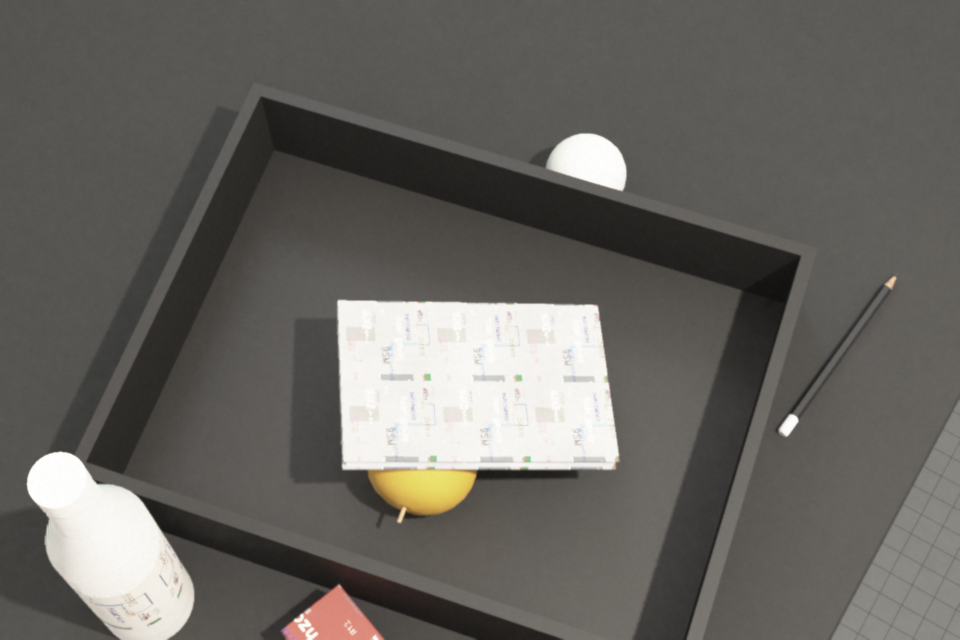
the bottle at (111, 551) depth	34.9 inches
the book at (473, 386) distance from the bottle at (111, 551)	10.0 inches
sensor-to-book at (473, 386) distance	40.1 inches
